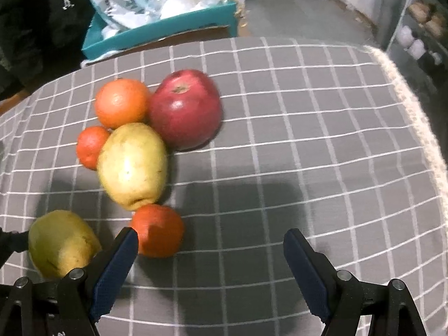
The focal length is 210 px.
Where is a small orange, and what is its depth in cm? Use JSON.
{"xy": [158, 230], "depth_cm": 14.8}
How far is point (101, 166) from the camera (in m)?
0.157
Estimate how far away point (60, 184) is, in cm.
21.1
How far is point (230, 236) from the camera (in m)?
0.177
